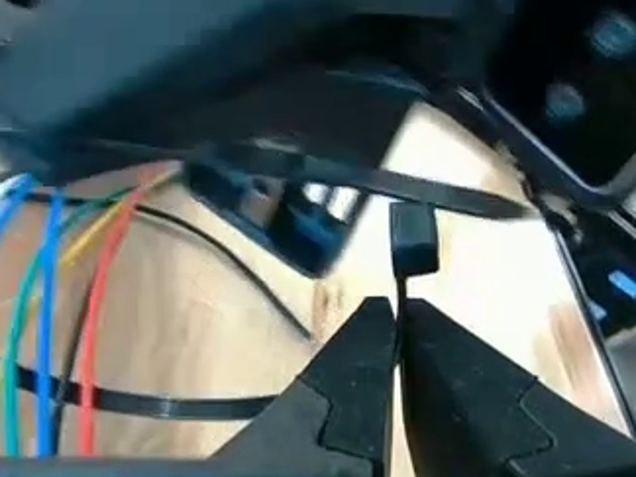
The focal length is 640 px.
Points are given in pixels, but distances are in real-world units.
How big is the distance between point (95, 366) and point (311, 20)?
11.9 cm

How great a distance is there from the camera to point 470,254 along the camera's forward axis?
0.379 metres

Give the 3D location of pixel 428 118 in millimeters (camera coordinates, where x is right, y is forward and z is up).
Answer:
(84, 478, 91)

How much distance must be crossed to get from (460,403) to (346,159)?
81mm

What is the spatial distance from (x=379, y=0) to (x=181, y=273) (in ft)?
0.443

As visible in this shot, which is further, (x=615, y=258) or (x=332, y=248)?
(x=615, y=258)

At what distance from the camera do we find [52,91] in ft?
0.258

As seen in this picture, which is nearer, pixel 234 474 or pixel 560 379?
pixel 234 474

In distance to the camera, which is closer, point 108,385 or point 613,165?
point 613,165

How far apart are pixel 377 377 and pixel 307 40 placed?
6.0cm

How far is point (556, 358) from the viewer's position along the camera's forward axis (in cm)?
37.1

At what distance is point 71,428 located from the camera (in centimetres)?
16.1

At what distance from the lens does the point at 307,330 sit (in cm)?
24.2

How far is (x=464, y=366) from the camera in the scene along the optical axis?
0.253ft

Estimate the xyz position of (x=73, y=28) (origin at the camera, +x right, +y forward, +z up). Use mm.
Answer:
(-32, 83, 28)

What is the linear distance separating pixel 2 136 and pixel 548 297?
39.5 centimetres

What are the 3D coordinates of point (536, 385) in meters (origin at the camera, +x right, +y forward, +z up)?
(0.025, 0.072, -0.017)

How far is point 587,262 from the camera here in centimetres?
61.2

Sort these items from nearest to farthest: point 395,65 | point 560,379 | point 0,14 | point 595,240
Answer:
point 395,65 < point 0,14 < point 560,379 < point 595,240

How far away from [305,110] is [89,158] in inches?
1.99

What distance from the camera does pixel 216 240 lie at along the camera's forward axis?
23.9 centimetres

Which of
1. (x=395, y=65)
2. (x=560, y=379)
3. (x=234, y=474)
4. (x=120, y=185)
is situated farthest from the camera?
(x=560, y=379)

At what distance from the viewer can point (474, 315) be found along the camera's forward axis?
33.6 centimetres
